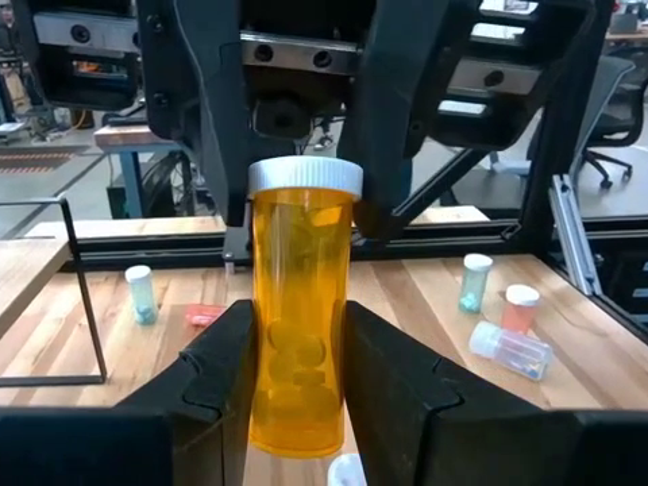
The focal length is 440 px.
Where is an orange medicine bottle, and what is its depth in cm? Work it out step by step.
Pixel: (304, 188)
Endpoints: (305, 155), (305, 456)
Apparent size = 456 - 155 = 301 px
Physical size ≈ 6.5 cm
Distance = focal length × physical size / apparent size = 440 × 6.5 / 301 = 9.5 cm
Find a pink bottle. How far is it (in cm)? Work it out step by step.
Pixel: (523, 296)
Endpoints: (513, 331), (525, 285)
Apparent size = √((525 - 513)² + (331 - 285)²) = 48 px
Physical size ≈ 4.4 cm
Distance = focal length × physical size / apparent size = 440 × 4.4 / 48 = 40.3 cm
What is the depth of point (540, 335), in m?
0.437
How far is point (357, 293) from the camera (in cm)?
52.1
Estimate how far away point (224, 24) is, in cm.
11.3
